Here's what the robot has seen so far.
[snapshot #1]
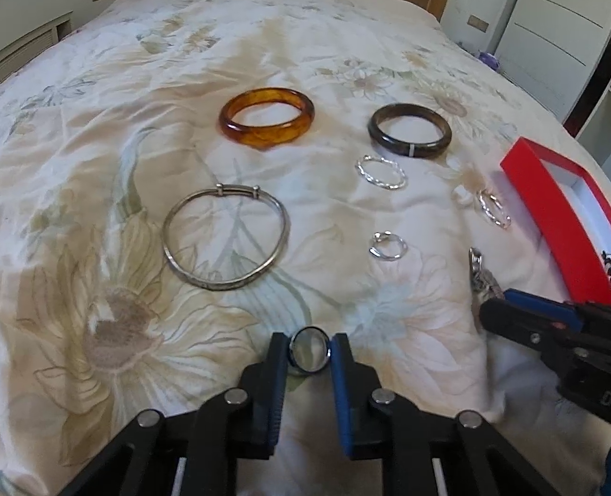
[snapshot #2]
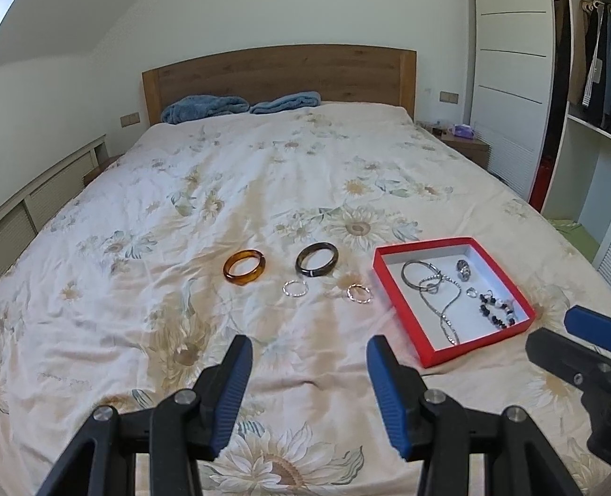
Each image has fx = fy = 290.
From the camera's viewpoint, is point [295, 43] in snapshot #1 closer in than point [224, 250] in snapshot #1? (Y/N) N.
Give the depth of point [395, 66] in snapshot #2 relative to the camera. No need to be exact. Approximately 1629 mm.
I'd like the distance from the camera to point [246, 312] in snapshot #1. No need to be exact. Approximately 123 mm.
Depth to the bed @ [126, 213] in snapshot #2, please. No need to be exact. Approximately 716 mm.
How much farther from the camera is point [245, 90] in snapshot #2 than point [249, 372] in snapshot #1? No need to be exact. 1575 mm.
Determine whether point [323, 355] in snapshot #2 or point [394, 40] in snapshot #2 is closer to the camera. Point [323, 355] in snapshot #2.
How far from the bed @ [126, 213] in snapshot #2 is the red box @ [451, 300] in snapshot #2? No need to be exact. Approximately 827 mm.
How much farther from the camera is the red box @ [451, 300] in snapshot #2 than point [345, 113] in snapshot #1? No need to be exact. 166 mm.
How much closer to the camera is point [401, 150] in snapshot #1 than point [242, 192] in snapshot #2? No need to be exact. 466 mm.
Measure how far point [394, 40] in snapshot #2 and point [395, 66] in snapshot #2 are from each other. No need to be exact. Approximately 203 mm.
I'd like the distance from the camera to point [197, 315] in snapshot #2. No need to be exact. Approximately 404 mm.
